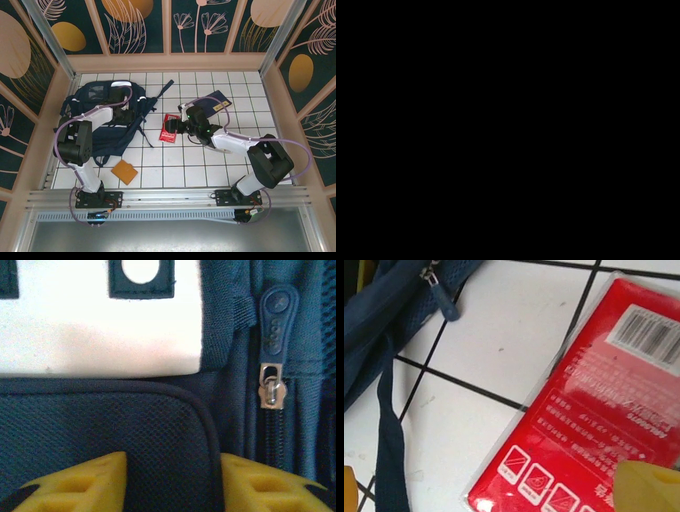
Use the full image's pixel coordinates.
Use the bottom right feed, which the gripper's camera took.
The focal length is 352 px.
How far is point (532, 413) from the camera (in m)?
0.203
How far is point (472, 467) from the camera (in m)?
0.219
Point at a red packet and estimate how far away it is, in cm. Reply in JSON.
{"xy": [618, 429], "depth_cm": 17.5}
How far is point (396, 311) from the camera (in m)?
0.252
